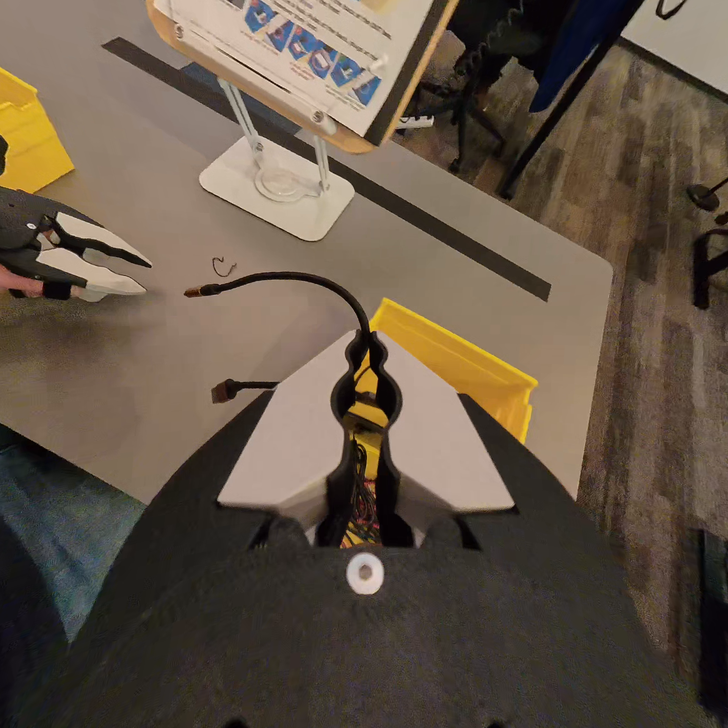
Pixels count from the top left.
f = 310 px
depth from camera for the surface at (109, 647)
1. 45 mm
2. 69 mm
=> 1. 45 mm
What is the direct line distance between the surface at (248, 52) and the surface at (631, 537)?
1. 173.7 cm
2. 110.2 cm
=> 1. 173.7 cm
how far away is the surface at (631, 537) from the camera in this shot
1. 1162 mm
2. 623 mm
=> 1. 1162 mm
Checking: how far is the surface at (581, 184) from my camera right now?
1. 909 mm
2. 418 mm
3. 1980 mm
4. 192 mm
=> 3. 1980 mm
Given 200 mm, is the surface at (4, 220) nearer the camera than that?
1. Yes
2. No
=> 2. No
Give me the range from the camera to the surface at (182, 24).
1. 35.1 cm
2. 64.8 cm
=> 1. 35.1 cm
